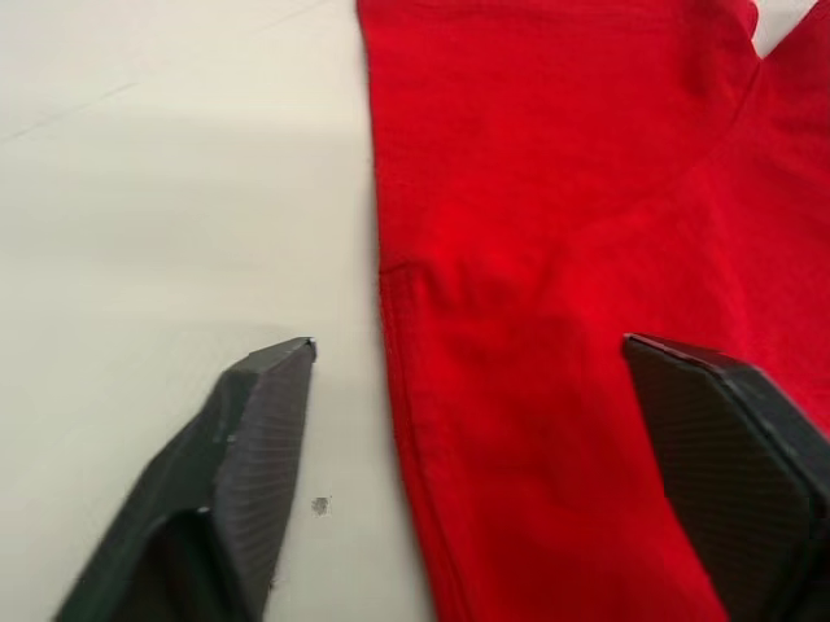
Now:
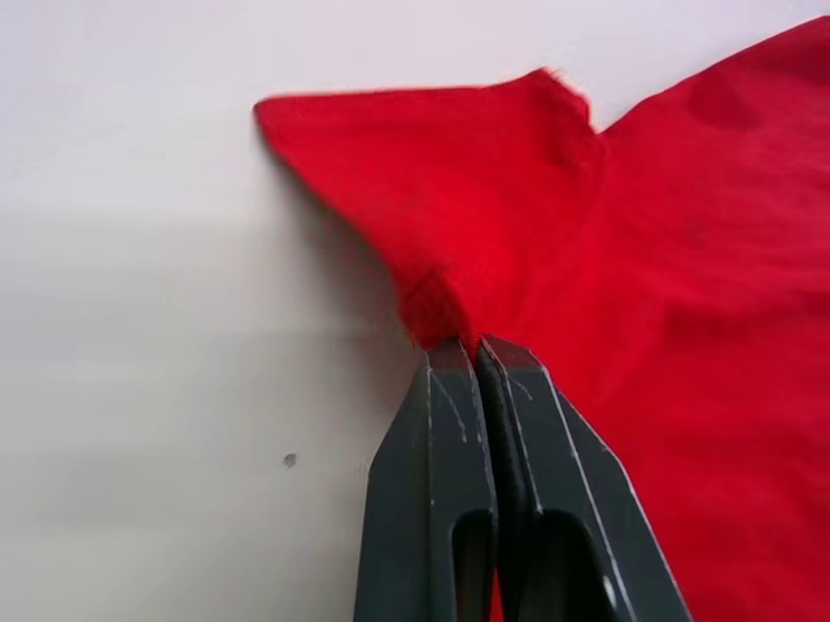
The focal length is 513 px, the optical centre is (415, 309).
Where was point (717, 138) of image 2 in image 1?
out of view
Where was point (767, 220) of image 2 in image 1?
out of view
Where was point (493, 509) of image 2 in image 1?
on the gripper
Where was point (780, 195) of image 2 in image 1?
out of view
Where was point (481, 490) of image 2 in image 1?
on the gripper
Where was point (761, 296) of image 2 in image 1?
out of view
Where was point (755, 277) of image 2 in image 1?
out of view
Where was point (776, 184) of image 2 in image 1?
out of view
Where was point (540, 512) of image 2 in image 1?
on the gripper
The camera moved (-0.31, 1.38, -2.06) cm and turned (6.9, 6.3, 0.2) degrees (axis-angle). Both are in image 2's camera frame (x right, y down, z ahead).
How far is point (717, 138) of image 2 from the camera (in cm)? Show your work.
Same point in image 1: out of view, so can't triangulate
Estimated depth ≈ 19.6 cm
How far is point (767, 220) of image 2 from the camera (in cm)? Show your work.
Same point in image 1: out of view, so can't triangulate
Estimated depth ≈ 17.5 cm
